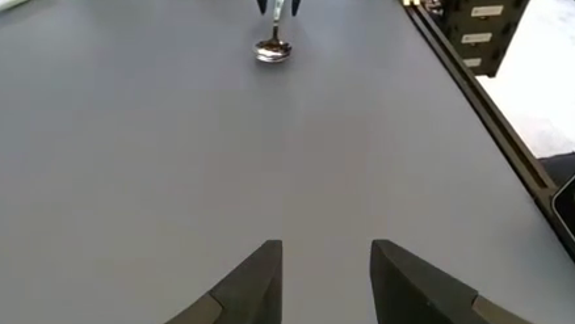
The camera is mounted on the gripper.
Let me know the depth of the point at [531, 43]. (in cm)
204.9 cm.
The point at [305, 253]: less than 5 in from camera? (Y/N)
N.
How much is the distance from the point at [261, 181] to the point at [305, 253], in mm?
64 mm.
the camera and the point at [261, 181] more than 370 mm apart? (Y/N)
N.
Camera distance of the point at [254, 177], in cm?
29.8 cm.
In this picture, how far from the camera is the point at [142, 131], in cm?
32.9 cm.
